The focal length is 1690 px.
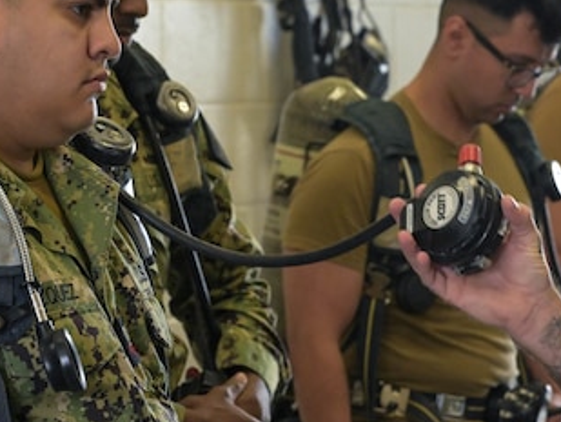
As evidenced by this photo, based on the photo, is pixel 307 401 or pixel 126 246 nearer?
pixel 126 246

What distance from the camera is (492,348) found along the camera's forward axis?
3.26 m

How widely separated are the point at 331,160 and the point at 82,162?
1.00 meters

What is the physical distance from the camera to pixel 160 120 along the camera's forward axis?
2792 millimetres

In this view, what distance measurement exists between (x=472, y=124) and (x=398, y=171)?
0.27 m

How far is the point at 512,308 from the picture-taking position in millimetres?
2178

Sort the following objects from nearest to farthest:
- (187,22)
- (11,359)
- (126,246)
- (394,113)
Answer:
(11,359), (126,246), (394,113), (187,22)

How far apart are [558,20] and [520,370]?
721 millimetres

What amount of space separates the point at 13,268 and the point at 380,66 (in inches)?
93.5

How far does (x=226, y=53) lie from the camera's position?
4.09 m

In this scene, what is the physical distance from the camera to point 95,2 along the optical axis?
2182 mm

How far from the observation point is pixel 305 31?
4.18 metres

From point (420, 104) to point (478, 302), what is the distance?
3.87ft

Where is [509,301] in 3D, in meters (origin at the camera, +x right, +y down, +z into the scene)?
(0.30, 0.12, 2.18)

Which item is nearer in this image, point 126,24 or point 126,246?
point 126,246

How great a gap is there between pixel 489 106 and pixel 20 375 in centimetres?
156

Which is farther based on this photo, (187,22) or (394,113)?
(187,22)

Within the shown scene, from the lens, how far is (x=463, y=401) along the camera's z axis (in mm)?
3221

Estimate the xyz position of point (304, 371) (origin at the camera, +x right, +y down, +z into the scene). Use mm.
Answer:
(44, 300, 3158)

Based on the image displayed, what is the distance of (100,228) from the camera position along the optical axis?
2169 millimetres

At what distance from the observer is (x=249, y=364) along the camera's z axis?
278 centimetres

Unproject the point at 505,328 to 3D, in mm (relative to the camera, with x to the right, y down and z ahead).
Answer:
(296, 154, 2206)

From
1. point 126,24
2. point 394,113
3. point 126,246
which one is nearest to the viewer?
point 126,246
